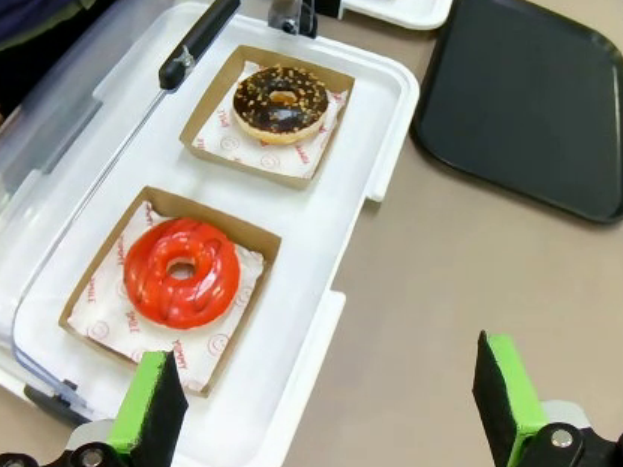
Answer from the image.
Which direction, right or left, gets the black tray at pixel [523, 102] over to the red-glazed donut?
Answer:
left
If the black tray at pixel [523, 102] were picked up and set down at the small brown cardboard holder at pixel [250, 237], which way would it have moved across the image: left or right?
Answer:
left
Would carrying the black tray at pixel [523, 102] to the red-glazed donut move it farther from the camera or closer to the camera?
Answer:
closer
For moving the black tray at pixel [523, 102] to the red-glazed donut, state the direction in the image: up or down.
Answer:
down
